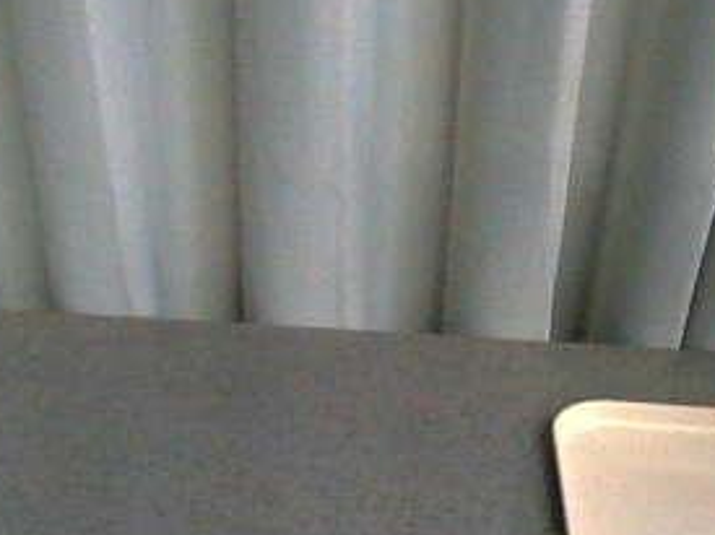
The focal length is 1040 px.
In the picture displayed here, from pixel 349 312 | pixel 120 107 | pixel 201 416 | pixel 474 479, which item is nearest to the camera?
pixel 474 479

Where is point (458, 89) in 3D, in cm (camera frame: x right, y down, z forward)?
(5.9, -10.3, 63.6)

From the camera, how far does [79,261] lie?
2.213 feet

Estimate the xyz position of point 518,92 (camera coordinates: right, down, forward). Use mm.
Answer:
(89, -96, 603)

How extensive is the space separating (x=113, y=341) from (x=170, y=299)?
56 mm

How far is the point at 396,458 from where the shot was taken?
0.548 m

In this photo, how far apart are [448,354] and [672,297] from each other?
14.2cm

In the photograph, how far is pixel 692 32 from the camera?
58.5 cm

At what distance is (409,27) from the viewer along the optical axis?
2.052 feet

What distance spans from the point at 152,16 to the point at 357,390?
25.1 centimetres

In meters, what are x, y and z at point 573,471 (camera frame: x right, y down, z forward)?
(0.112, 0.106, 0.537)

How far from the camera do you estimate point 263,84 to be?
0.613 metres

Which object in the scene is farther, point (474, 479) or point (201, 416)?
point (201, 416)

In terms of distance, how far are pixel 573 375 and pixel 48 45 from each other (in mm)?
367

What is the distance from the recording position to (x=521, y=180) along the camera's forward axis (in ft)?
2.058

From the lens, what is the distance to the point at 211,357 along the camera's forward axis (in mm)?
654

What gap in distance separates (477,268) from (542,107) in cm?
11.3

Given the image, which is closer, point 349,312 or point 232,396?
point 232,396

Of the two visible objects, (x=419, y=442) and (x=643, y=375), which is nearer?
(x=419, y=442)

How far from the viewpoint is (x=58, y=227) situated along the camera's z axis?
26.16 inches

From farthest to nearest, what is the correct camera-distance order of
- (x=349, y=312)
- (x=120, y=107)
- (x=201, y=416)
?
1. (x=349, y=312)
2. (x=120, y=107)
3. (x=201, y=416)

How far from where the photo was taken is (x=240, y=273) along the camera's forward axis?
701 mm

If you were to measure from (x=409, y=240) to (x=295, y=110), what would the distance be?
123 millimetres
